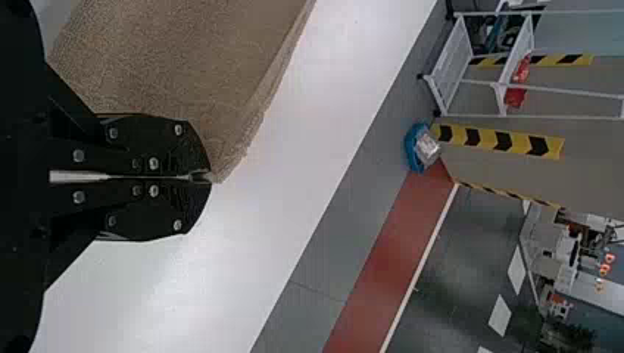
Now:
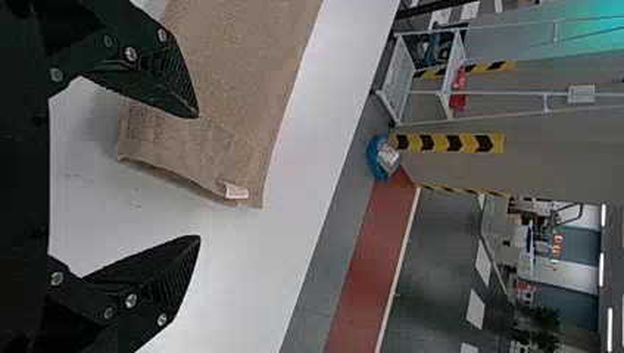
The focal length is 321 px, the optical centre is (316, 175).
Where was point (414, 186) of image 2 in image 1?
[452, 181]
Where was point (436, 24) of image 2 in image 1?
[505, 5]
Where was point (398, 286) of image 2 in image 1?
[418, 281]
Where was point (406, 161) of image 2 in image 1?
[447, 154]
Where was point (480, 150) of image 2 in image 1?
[532, 153]
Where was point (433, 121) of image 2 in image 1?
[483, 115]
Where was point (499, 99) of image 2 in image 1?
[566, 98]
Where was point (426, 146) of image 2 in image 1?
[470, 141]
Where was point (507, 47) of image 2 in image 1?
[587, 38]
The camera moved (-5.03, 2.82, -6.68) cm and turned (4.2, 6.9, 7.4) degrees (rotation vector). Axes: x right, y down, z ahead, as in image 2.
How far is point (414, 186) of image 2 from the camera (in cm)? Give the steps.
In image 1: (452, 181)
Lens distortion: small
Corrected for the turn = (452, 181) rotated by (-4.2, -6.9, -7.4) degrees = (410, 189)
Shift in x = 410 - 414 = -4 px, too small to triangulate
Estimated depth: about 304.0 cm
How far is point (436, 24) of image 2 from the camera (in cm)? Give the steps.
In image 1: (505, 5)
Lens distortion: small
Corrected for the turn = (505, 5) rotated by (-4.2, -6.9, -7.4) degrees = (431, 24)
Shift in x = 431 - 436 = -5 px, too small to triangulate
Estimated depth: about 281.0 cm
